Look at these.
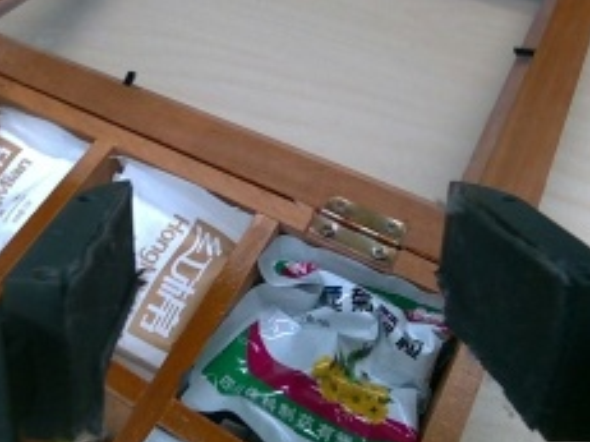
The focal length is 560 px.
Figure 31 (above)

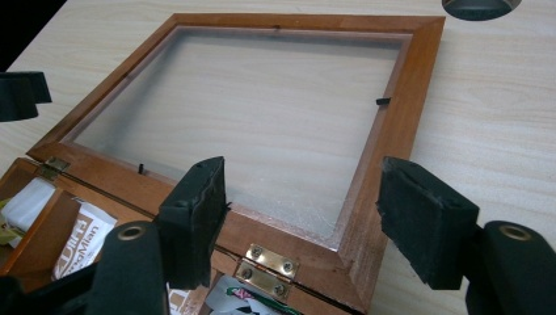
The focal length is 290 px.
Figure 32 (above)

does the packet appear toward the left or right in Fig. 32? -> left
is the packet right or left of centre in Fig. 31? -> left
